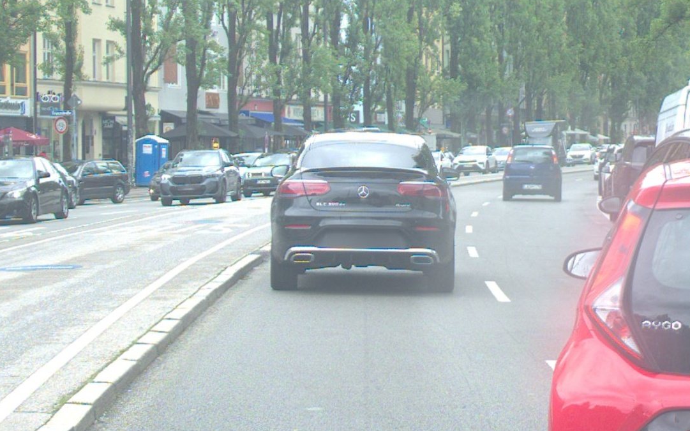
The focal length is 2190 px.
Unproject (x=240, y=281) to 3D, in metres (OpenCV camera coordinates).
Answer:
(-1.06, 0.66, 22.25)

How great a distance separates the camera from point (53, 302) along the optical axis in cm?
1924

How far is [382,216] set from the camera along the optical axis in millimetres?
20990

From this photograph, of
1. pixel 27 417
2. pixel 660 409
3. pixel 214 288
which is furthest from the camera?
pixel 214 288

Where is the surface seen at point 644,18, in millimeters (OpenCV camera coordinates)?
(10530, -6897, 76499)

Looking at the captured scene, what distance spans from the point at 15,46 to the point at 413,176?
6035 centimetres

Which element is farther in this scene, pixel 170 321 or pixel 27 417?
pixel 170 321

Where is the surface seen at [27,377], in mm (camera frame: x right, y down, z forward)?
(-1884, 952, 13059)

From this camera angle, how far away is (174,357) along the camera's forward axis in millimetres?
14974

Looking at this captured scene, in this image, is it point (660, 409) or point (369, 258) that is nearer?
point (660, 409)

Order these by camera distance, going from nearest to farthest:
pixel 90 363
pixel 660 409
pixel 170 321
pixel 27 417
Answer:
pixel 660 409 < pixel 27 417 < pixel 90 363 < pixel 170 321

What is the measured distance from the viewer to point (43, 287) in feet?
69.7

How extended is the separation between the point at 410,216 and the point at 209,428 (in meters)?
9.62

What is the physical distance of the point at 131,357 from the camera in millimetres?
14350

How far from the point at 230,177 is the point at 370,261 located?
1682 inches

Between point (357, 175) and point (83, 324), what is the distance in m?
4.63

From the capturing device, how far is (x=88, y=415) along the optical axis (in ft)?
37.6

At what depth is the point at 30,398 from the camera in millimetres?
11992

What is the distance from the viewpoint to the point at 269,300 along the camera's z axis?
2074 cm

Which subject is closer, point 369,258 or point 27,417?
point 27,417

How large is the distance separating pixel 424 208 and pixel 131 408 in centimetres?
906

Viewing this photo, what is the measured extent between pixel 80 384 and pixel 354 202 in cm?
848

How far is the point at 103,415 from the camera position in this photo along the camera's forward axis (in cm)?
1147
